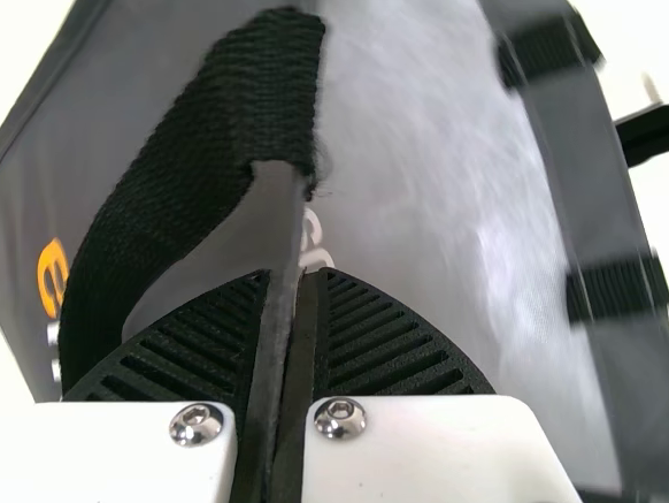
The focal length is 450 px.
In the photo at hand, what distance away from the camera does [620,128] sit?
0.370m

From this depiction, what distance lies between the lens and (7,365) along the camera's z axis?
1.245 feet

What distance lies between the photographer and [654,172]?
0.375 metres

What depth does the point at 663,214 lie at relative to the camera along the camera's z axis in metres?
0.385

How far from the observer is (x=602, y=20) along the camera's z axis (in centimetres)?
36.0

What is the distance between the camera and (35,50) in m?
0.412

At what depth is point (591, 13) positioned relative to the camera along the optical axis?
1.195 feet

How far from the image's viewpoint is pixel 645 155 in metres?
0.368
